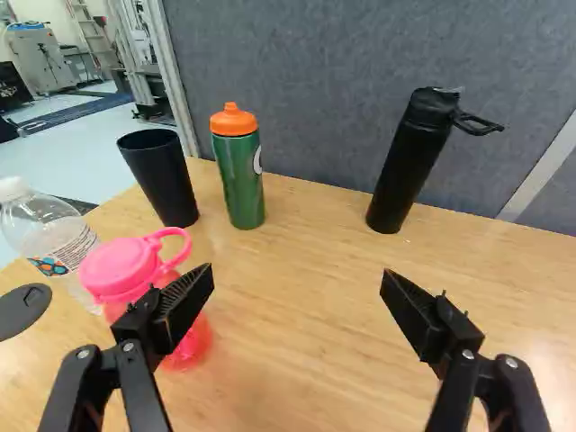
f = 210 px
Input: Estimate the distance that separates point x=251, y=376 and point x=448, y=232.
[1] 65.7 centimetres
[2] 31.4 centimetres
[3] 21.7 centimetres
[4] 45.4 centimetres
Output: 4
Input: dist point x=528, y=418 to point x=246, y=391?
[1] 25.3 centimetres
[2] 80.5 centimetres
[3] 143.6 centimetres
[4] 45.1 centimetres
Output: 1
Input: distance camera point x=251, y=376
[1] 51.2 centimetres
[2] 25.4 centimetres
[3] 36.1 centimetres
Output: 2
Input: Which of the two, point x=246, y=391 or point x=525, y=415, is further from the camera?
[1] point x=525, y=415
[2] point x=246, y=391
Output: 2
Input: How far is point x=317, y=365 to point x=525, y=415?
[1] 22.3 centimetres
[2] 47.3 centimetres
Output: 1
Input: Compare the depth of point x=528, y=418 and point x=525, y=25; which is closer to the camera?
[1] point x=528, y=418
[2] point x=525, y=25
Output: 1
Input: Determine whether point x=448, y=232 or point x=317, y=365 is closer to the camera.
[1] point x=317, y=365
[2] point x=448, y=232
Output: 1
